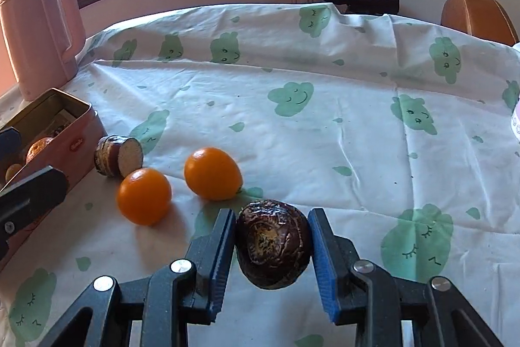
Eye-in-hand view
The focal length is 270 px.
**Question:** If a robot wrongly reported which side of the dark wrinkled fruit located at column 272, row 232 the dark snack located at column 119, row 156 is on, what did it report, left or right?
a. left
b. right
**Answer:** b. right

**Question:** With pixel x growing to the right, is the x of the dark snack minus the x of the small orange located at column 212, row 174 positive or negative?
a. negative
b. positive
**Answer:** a. negative

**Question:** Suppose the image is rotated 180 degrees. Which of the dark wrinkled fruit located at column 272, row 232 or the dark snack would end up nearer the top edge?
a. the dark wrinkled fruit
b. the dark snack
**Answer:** a. the dark wrinkled fruit

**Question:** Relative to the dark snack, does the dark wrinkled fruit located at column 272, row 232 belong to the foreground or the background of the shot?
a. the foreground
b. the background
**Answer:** a. the foreground

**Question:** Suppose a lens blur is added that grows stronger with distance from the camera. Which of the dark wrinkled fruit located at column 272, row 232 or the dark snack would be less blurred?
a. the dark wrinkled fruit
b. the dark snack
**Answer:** a. the dark wrinkled fruit

